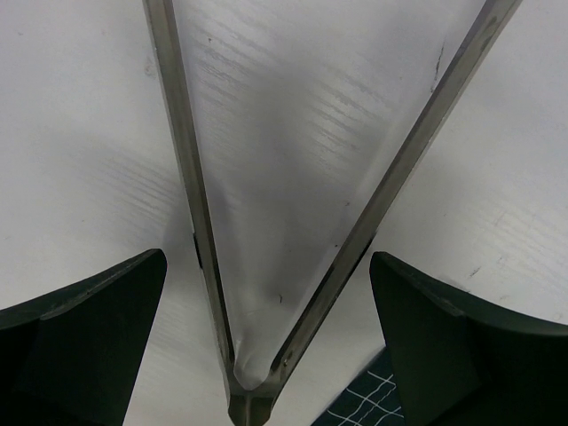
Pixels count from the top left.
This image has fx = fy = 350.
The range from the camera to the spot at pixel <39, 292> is 16.3cm.
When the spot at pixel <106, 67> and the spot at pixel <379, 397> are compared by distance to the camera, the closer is the spot at pixel <106, 67>.
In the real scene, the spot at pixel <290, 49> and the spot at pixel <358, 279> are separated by 10.1cm, point to point.
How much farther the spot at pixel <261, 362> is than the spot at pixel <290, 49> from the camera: 4.8cm.
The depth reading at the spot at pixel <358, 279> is 15.9cm.
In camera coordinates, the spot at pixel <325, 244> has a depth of 15.3cm.
